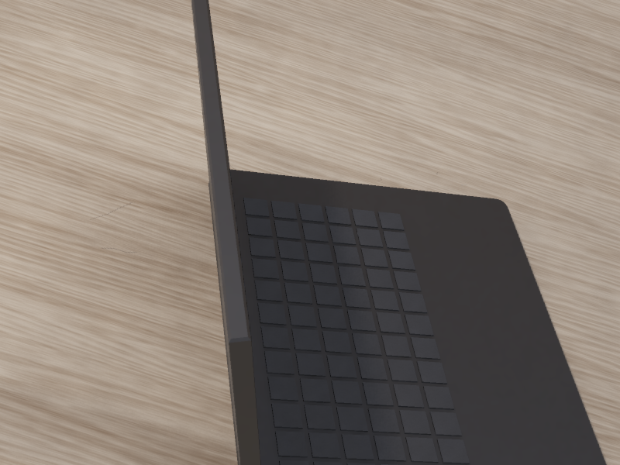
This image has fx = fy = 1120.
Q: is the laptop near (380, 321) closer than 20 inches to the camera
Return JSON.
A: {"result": false}
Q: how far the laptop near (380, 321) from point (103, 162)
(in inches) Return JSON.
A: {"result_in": 8.6}
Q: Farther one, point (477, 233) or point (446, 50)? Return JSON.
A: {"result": "point (446, 50)"}
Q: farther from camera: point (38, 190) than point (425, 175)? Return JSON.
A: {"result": false}
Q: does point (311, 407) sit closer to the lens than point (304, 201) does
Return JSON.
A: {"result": true}
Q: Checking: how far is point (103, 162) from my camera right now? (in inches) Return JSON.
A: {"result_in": 29.7}
